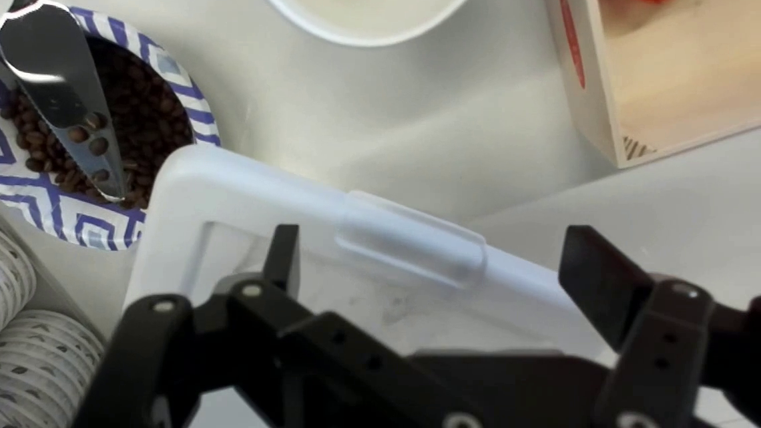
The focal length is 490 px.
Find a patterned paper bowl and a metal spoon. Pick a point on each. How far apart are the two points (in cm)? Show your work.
Patterned paper bowl: at (103, 226), depth: about 30.9 cm
Metal spoon: at (41, 36), depth: about 24.4 cm
Difference in the image plane: about 10.0 cm
Depth difference = 30.9 - 24.4 = 6.5 cm
Straight-line distance = sqrt(difference in the image plane^2 + depth difference^2) = sqrt(10.0^2 + 6.5^2) = 11.9 cm
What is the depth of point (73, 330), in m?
0.375
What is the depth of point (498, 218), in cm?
32.7
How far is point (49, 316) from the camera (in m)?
0.376
